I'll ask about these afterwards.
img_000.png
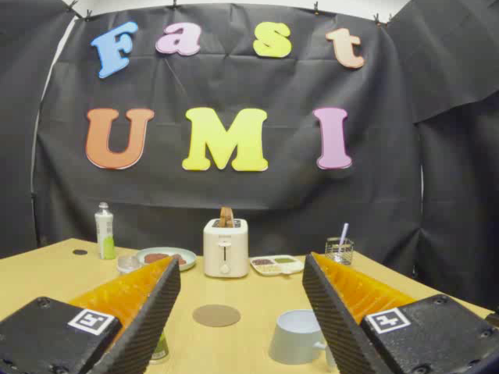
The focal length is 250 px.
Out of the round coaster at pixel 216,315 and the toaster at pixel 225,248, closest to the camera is the round coaster.
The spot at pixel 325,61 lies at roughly 964 mm from the camera.
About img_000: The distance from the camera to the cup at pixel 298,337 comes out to 257 mm.
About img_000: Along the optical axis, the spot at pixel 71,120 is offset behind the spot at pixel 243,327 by 459 mm.
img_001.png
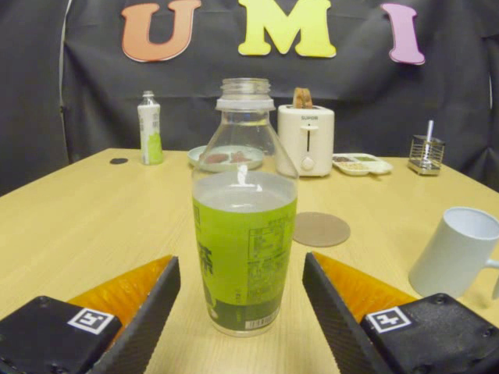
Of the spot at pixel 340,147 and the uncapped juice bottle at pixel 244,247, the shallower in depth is the uncapped juice bottle at pixel 244,247.
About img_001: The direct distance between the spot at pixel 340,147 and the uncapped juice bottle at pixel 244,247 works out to 766 mm.
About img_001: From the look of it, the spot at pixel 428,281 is 176 mm from the camera.
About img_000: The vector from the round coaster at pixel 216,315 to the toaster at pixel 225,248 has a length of 238 mm.
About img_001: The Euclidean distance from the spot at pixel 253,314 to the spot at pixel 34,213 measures 402 mm.
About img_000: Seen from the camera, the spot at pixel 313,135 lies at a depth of 967 mm.
